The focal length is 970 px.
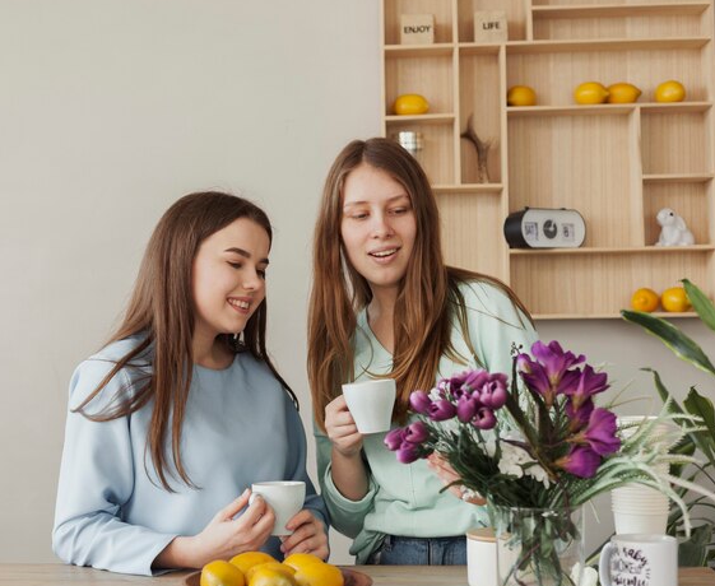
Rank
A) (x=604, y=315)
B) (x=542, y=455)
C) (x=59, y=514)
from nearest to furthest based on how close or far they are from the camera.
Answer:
(x=542, y=455)
(x=59, y=514)
(x=604, y=315)

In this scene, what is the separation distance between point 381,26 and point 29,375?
171cm

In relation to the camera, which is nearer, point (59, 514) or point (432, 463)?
point (432, 463)

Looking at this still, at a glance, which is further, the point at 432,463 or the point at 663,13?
the point at 663,13

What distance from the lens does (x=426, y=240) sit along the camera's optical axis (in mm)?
1770

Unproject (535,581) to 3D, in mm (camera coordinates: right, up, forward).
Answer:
(209, -338, 1131)

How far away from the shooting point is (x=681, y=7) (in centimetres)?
325

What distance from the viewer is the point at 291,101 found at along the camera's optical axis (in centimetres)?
342

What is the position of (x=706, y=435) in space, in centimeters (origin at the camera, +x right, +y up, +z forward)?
(99, -40, 273)

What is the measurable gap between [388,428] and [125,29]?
2445mm

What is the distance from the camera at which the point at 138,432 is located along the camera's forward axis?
158 centimetres

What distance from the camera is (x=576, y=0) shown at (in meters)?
3.37

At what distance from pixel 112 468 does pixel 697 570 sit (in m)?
0.92

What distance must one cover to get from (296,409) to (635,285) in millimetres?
1860

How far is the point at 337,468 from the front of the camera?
1.68 meters

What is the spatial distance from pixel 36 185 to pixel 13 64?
44 cm

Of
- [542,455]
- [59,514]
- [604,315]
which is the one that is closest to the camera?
[542,455]

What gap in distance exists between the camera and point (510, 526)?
1.13 meters

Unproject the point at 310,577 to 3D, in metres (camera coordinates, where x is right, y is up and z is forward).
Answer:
(-0.06, -0.35, 1.18)

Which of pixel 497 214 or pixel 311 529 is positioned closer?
pixel 311 529

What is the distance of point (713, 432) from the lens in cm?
269

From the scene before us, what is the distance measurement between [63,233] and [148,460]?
2.02 meters

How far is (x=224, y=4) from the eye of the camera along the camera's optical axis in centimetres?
344
